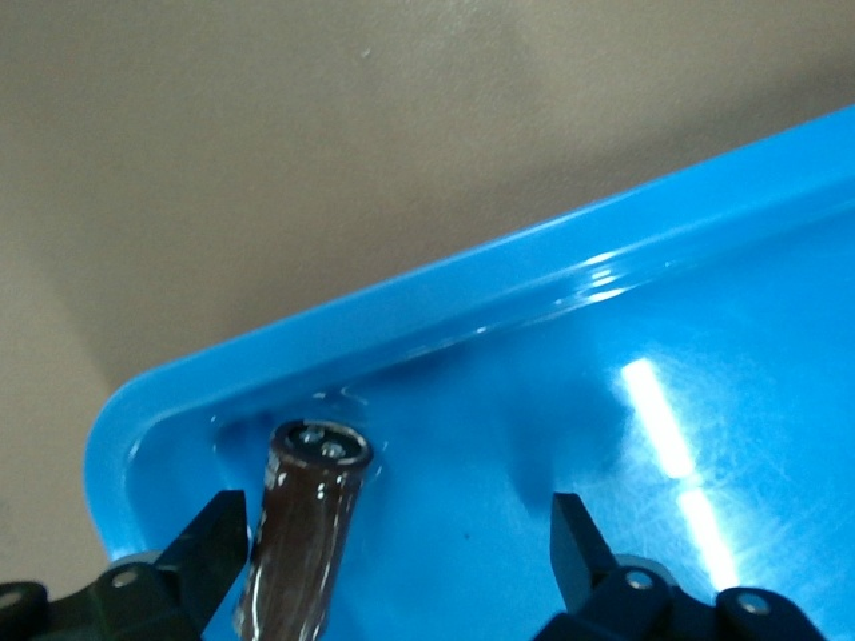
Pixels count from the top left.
Using the camera axes x right, y down, z forward, what are the x, y, z coordinates of the dark brown cylindrical capacitor in inches? Answer: (-1.2, 1.4, 5.5)
